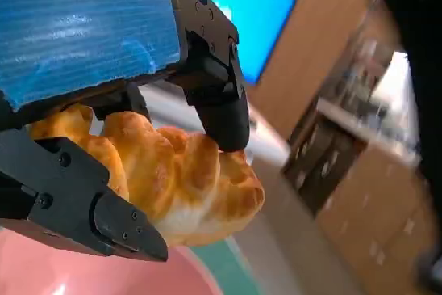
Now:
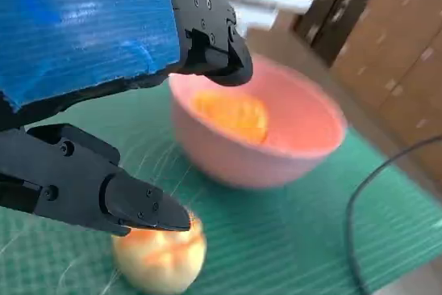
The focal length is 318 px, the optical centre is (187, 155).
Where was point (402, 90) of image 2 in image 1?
[384, 257]
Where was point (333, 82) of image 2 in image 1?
[316, 233]
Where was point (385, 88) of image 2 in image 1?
[368, 252]
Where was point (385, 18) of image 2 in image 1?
[369, 182]
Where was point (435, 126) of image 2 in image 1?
out of view
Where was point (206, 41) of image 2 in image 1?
on the gripper
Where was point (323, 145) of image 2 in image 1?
out of view
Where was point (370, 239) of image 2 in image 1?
out of view
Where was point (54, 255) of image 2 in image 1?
out of view
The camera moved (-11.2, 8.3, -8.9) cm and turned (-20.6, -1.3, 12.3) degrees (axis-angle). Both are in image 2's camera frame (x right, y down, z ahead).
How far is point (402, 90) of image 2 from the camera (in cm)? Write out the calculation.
Match in image 1: (384, 257)
Lens distortion: small
Without the rotation = (384, 257) rotated by (20.6, 1.3, -12.3) degrees = (394, 97)
Shift in x = 394 − 402 = -8 px, too small to triangulate
Estimated depth ≈ 233.1 cm
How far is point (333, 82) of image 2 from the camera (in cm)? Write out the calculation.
Match in image 1: (316, 233)
Lens distortion: small
Without the rotation = (316, 233) rotated by (20.6, 1.3, -12.3) degrees = (325, 88)
Shift in x = 325 − 333 = -8 px, too small to triangulate
Estimated depth ≈ 293.3 cm
